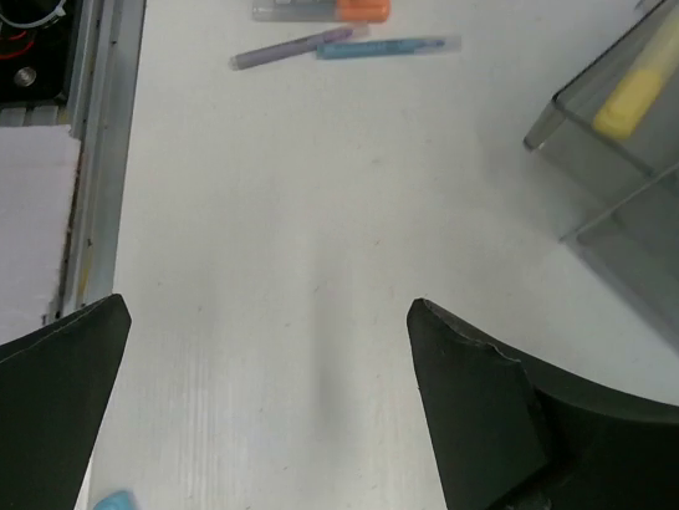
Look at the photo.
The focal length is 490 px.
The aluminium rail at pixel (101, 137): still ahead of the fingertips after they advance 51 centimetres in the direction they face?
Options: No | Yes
No
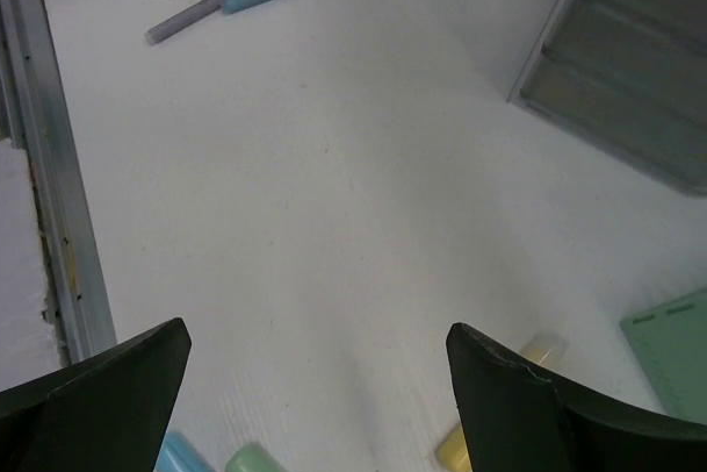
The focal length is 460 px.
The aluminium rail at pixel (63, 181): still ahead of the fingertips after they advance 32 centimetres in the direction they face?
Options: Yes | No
No
